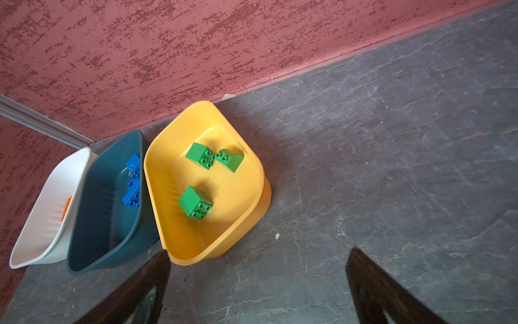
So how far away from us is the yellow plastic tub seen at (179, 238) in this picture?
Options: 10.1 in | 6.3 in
10.1 in
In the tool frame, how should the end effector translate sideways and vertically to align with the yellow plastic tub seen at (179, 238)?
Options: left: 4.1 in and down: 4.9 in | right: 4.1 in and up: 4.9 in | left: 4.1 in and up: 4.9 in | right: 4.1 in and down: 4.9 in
left: 4.1 in and down: 4.9 in
